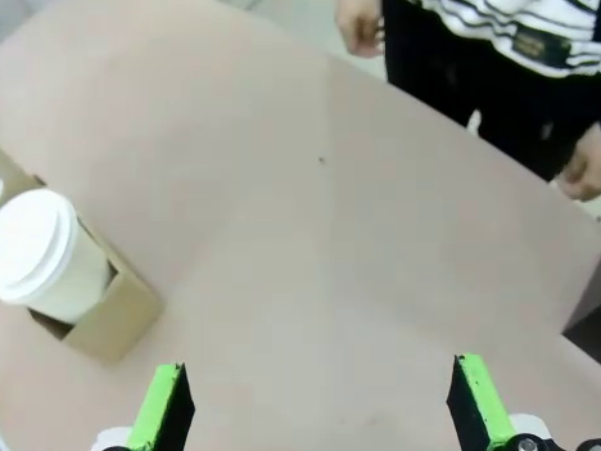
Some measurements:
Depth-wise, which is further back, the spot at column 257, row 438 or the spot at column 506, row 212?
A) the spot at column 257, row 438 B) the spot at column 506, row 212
B) the spot at column 506, row 212
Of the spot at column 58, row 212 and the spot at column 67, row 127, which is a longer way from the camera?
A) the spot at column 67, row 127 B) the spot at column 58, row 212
A) the spot at column 67, row 127
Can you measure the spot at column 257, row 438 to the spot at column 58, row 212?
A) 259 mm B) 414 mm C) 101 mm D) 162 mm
A) 259 mm
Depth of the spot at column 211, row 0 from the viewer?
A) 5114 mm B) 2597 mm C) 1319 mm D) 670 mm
D) 670 mm
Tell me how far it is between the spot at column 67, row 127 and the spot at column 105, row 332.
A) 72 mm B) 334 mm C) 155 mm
B) 334 mm
